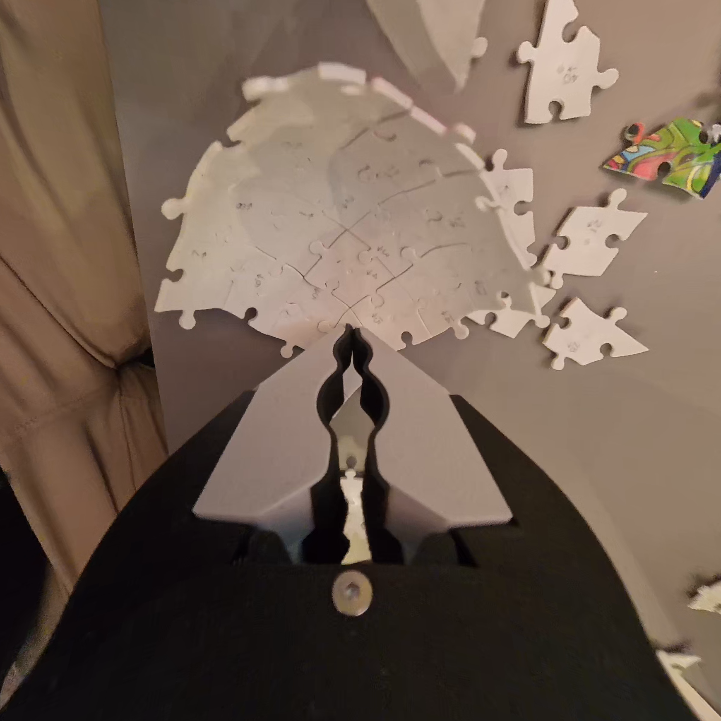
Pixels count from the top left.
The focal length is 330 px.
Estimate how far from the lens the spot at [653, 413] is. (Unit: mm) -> 166
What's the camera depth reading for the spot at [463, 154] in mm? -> 89
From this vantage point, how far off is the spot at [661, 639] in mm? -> 210
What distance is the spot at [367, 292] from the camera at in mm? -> 145
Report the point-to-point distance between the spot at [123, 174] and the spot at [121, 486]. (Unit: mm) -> 207
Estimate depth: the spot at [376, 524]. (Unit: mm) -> 183
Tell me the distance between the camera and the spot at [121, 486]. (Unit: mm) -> 238
